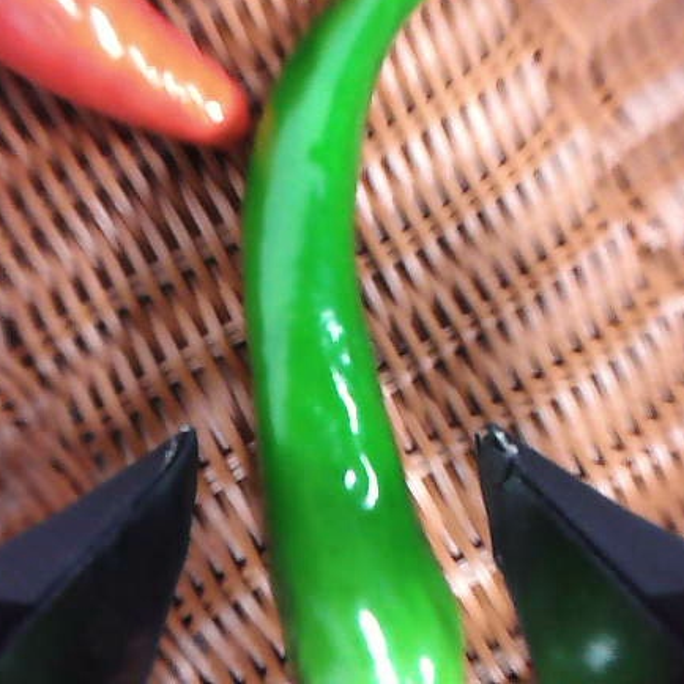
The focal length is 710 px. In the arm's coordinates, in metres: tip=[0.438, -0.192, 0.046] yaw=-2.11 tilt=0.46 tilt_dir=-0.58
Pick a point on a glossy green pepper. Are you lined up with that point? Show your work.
Glossy green pepper: pixel (322, 385)
Going straight down, the gripper lands at: (340, 451)
Error right in the picture ≈ -0.003 m
Error up in the picture ≈ 0.012 m
Picture right, in the arm's axes = (cos(yaw), sin(yaw)) = (cos(-2.11), sin(-2.11)) = (-0.513, -0.858)
Picture up, in the arm's axes = (-sin(yaw), cos(yaw)) = (0.858, -0.513)
Move = error right × picture right + error up × picture up = -0.003 × (-0.513, -0.858) + 0.012 × (0.858, -0.513) = (0.012, -0.004) m
New position = tip + move = (0.438, -0.192) + (0.012, -0.004) = (0.450, -0.196) m
Distance to move = √(0.012² + (-0.004)²) = 0.013 m
Lined up (within 0.02 m)? 0.013 < 0.02, so yes
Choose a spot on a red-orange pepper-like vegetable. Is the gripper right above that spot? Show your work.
Red-orange pepper-like vegetable: pixel (48, 16)
Going straight down, the gripper lands at: (340, 451)
Error right in the picture ≈ -0.051 m
Error up in the picture ≈ 0.077 m
Picture right, in the arm's axes = (cos(yaw), sin(yaw)) = (cos(-2.11), sin(-2.11)) = (-0.513, -0.858)
Picture up, in the arm's axes = (-sin(yaw), cos(yaw)) = (0.858, -0.513)
Move = error right × picture right + error up × picture up = -0.051 × (-0.513, -0.858) + 0.077 × (0.858, -0.513) = (0.092, 0.004) m
New position = tip + move = (0.438, -0.192) + (0.092, 0.004) = (0.530, -0.188) m
Distance to move = √(0.092² + 0.004²) = 0.092 m
Lined up (within 0.02 m)? 0.092 ≥ 0.02, so no
